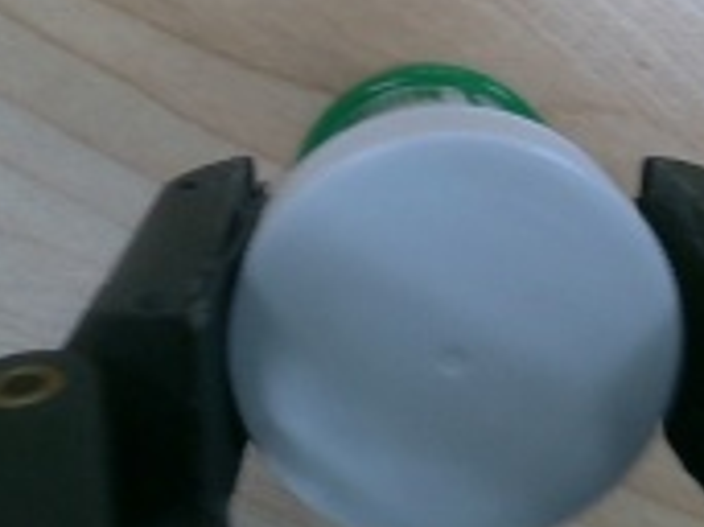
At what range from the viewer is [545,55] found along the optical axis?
123mm

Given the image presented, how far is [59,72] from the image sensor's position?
12.6 cm

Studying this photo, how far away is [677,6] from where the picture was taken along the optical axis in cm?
12.0

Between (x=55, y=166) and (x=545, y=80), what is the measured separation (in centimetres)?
7.2

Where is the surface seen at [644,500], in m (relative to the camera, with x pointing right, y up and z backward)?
(0.047, -0.037, -0.145)

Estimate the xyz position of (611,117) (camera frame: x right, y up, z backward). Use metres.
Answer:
(0.037, 0.021, -0.125)

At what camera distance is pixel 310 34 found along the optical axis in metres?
0.123

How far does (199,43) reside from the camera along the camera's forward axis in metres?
0.124

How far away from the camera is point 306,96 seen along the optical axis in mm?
126

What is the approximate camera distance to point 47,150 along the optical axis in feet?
0.426

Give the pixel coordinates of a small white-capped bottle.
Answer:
(454,327)

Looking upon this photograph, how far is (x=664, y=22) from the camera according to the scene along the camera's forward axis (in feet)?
0.396
